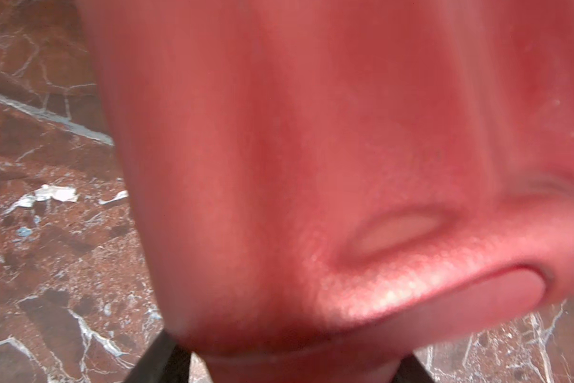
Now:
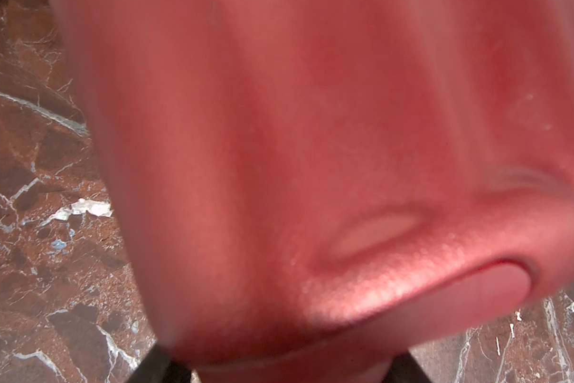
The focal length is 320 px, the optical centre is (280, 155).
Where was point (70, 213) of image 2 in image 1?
[34, 200]
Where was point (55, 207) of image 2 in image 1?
[18, 195]
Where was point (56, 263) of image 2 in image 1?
[23, 250]
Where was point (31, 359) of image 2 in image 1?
[4, 345]
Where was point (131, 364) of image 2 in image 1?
[106, 346]
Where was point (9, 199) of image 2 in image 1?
out of view
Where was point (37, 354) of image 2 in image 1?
[10, 340]
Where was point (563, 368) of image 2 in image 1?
[534, 328]
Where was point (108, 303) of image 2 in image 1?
[79, 287]
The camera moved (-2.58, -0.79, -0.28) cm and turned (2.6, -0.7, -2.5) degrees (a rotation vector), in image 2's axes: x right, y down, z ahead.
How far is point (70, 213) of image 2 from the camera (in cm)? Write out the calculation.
In image 1: (34, 200)
Lens distortion: small
Without the rotation = (34, 200) rotated by (-2.6, 0.7, 2.5) degrees = (37, 204)
Disparity in x = 37 - 70 = -33 px
Pixels from centre = 37 - 280 = -243 px
Depth = (focal length * move right - pixels from centre * move ahead) / disparity = (320 * (-2.58) - (-243) * (-0.28)) / (-33) = (-825.6 - 68.04) / (-33) = -893.64 / (-33) = 27.1 cm
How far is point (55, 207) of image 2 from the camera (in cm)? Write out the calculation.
In image 1: (18, 195)
Lens distortion: small
Without the rotation = (18, 195) rotated by (-2.6, 0.7, 2.5) degrees = (21, 198)
Disparity in x = 21 - 55 = -34 px
Pixels from centre = 21 - 280 = -259 px
Depth = (focal length * move right - pixels from centre * move ahead) / disparity = (320 * (-2.58) - (-259) * (-0.28)) / (-34) = (-825.6 - 72.52) / (-34) = -898.12 / (-34) = 26.4 cm
